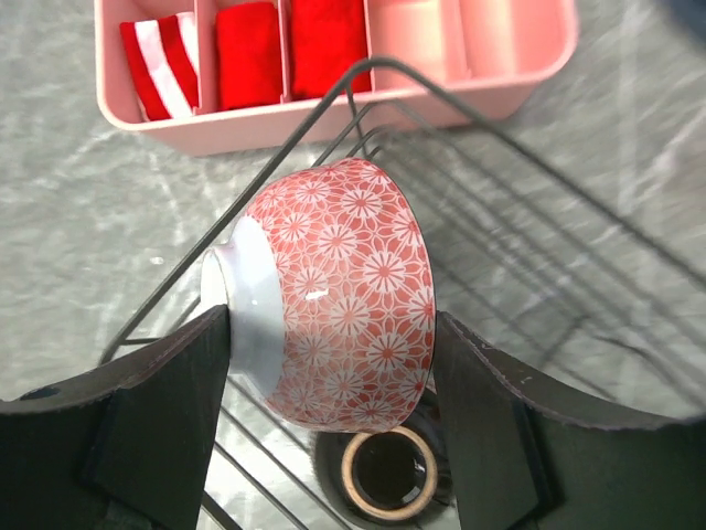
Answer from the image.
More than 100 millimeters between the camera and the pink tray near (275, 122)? Yes.
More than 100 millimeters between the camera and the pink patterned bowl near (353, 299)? Yes.
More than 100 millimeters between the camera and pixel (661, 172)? Yes.
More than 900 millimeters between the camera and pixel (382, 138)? No.
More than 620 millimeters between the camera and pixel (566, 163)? No.
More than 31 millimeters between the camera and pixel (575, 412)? Yes.
